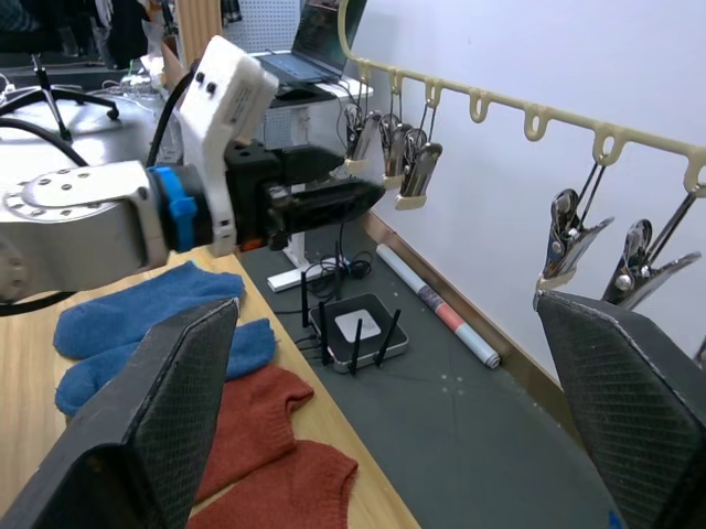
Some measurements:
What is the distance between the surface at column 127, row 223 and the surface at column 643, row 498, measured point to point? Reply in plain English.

The surface at column 127, row 223 and the surface at column 643, row 498 are 23.7 cm apart.

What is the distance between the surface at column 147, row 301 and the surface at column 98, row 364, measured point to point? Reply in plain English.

The surface at column 147, row 301 and the surface at column 98, row 364 are 9.9 cm apart.

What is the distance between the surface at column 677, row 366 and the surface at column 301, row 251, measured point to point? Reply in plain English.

The surface at column 677, row 366 and the surface at column 301, row 251 are 138.0 cm apart.

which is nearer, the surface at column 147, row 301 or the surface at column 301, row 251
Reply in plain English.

Of the surface at column 147, row 301 and the surface at column 301, row 251, nearest the camera position is the surface at column 147, row 301.

